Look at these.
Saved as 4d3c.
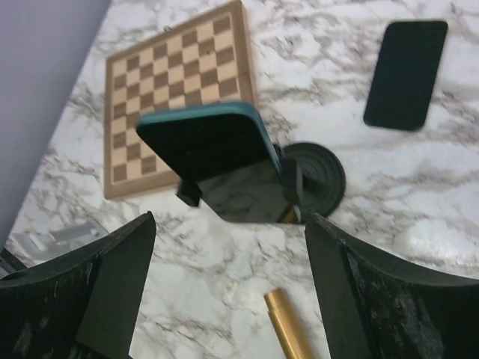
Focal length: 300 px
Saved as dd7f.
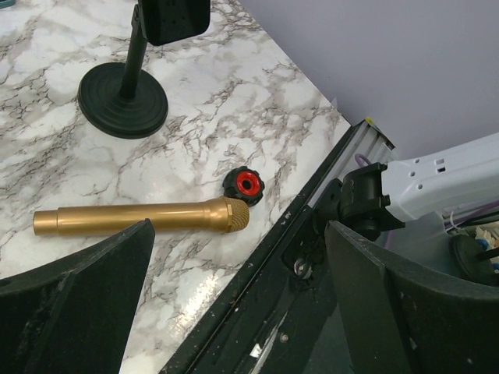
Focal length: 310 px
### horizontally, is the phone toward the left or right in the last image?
Left.

